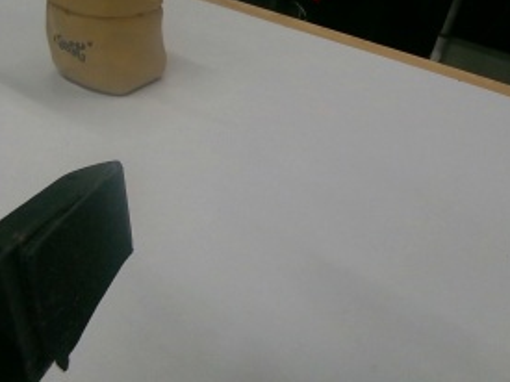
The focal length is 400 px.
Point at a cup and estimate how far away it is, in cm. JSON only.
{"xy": [106, 41], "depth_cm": 26.8}
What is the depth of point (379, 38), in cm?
170.2
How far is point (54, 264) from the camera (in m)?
0.063
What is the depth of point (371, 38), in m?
1.693
